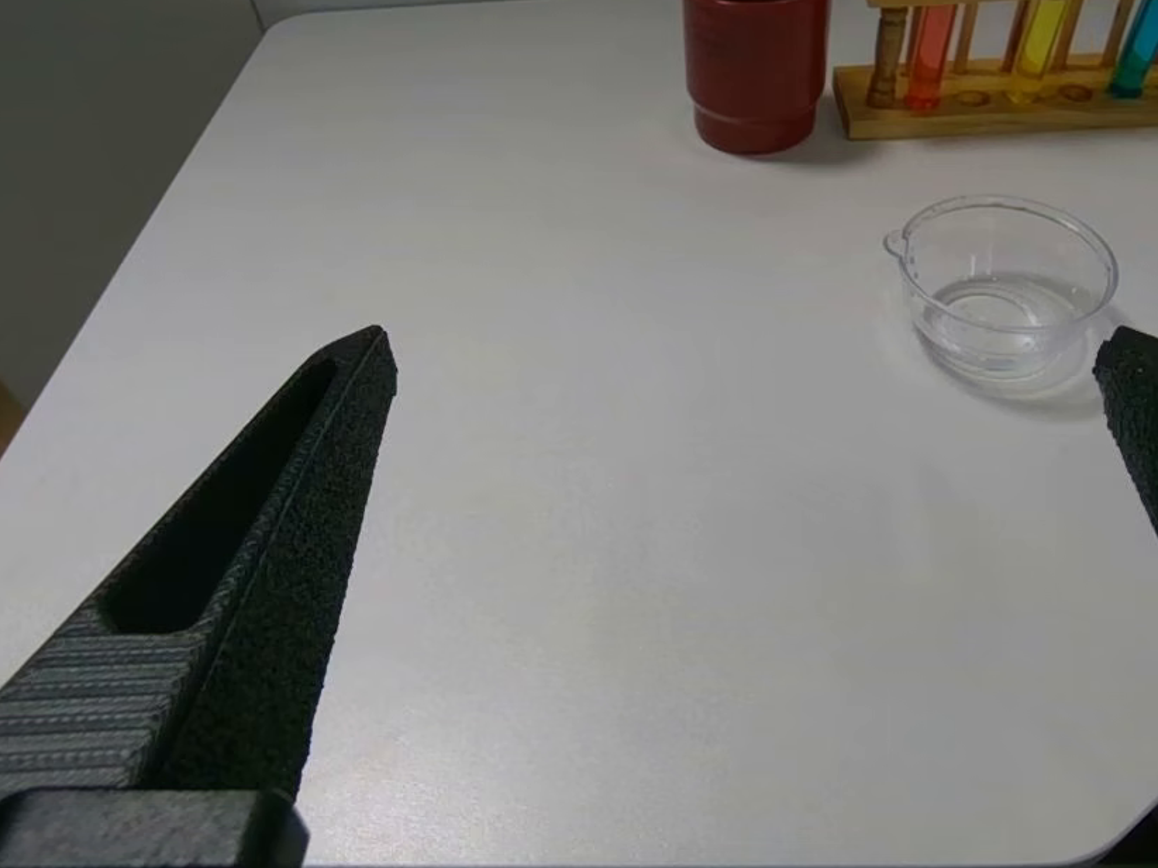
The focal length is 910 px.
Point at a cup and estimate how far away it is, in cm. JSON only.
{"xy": [757, 40], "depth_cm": 45.6}
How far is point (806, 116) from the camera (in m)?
0.49
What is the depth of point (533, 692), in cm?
29.3
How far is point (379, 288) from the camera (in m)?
0.45
